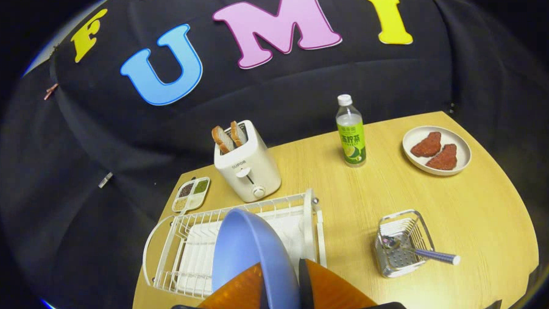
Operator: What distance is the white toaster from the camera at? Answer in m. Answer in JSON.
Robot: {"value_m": 0.462}
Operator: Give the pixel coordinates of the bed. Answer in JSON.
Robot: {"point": null}
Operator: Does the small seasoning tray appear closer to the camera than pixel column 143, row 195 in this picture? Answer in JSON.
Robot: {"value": true}
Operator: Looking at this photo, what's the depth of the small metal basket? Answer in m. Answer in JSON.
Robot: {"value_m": 0.267}
